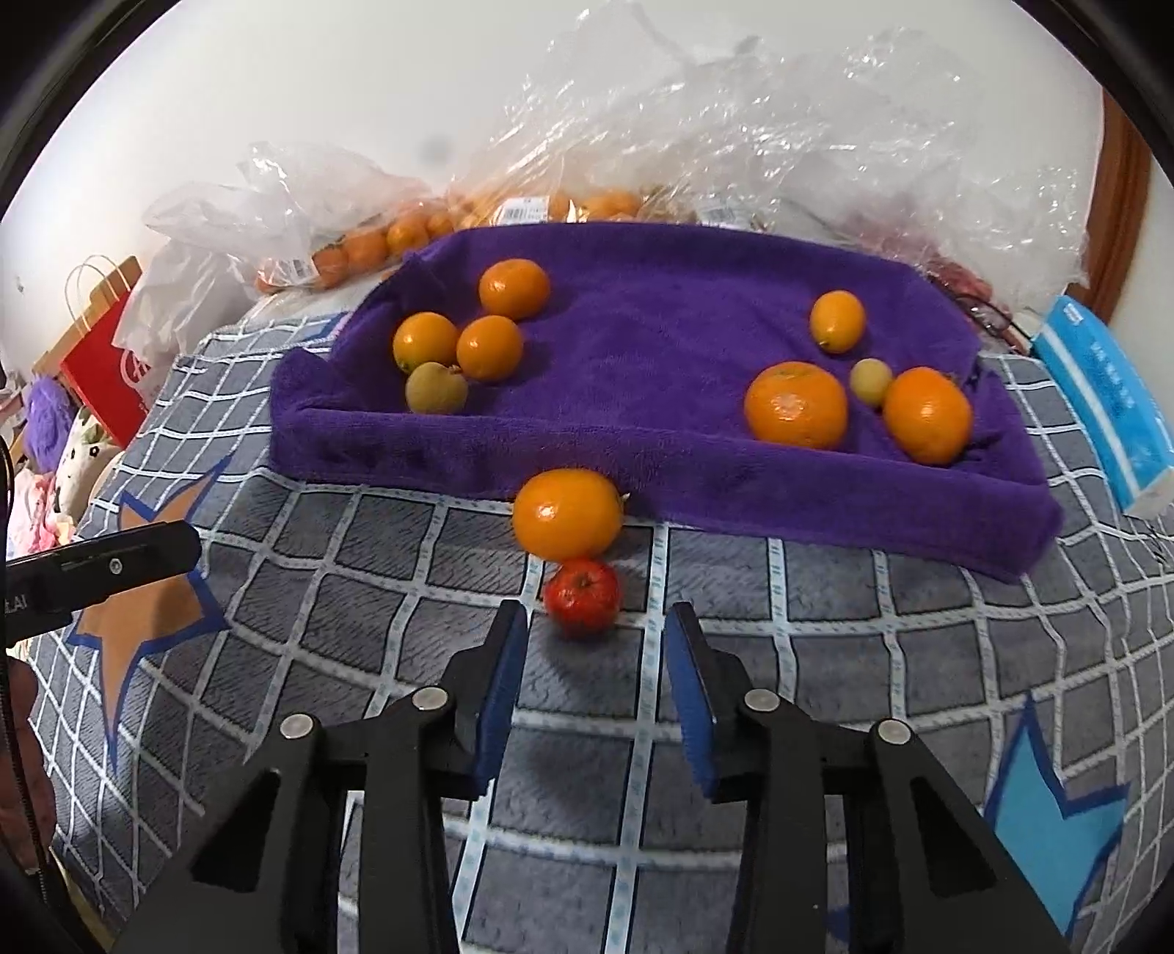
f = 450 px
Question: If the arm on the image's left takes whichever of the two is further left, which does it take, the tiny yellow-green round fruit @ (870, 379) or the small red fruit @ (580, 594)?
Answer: the small red fruit

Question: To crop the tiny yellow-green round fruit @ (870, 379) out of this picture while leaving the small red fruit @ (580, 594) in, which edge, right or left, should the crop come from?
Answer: right

